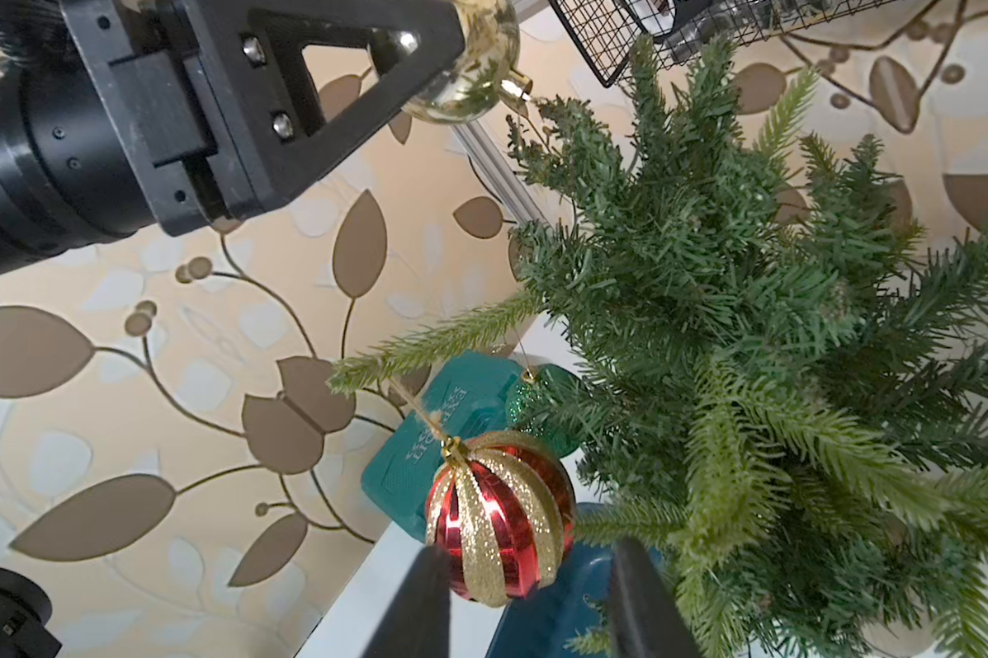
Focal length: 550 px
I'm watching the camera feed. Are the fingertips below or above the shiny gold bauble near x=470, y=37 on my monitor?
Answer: Below
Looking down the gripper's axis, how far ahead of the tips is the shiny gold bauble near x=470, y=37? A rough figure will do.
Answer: Approx. 15cm
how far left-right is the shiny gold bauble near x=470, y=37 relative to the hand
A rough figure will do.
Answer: 2cm to the left
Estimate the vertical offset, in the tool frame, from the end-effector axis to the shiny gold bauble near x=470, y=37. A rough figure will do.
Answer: 7cm up
